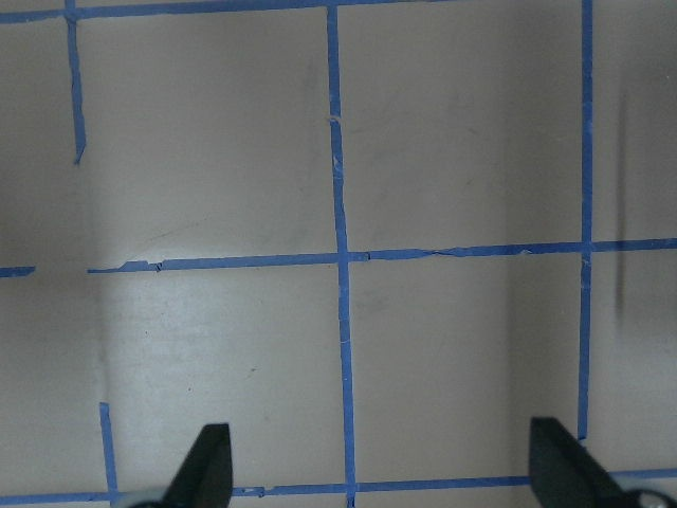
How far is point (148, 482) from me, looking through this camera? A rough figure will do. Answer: 50cm from the camera.
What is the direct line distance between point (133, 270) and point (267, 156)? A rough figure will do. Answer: Around 17cm, point to point.
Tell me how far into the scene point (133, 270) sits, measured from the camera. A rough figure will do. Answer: Depth: 48cm.
